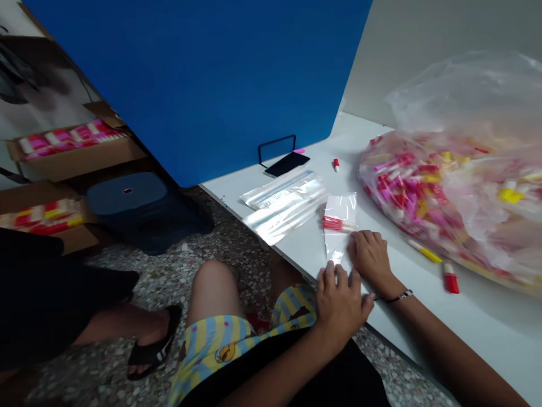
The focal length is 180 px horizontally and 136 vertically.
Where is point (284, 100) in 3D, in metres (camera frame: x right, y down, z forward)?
(0.036, -0.352, 0.455)

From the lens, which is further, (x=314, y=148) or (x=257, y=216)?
(x=314, y=148)

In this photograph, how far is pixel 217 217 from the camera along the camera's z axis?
1.19m

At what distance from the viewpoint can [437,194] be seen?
0.31 m

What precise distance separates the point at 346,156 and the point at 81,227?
3.864ft

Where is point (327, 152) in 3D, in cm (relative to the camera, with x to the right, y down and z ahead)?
(20.7, -24.5, 62.6)

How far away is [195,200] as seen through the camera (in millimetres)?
1265

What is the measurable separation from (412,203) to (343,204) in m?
0.14

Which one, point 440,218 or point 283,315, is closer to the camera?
point 440,218

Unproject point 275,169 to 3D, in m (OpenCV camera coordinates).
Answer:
(0.016, -0.140, 0.557)

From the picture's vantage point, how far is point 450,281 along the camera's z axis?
0.31 metres

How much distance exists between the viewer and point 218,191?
1.661ft

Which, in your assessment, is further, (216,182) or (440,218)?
(216,182)

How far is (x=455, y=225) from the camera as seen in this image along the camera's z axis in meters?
0.29

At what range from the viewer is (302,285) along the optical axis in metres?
0.50

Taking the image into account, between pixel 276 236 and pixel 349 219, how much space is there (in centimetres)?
18.0

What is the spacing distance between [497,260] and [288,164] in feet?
1.76

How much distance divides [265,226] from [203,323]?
0.919 ft

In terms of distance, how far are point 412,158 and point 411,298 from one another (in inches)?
15.08

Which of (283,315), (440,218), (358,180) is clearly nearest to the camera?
(440,218)

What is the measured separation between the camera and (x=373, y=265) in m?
0.32

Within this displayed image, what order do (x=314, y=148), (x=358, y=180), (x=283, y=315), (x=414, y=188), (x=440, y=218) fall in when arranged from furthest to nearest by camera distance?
(x=314, y=148)
(x=358, y=180)
(x=283, y=315)
(x=414, y=188)
(x=440, y=218)

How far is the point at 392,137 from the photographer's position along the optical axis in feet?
1.64
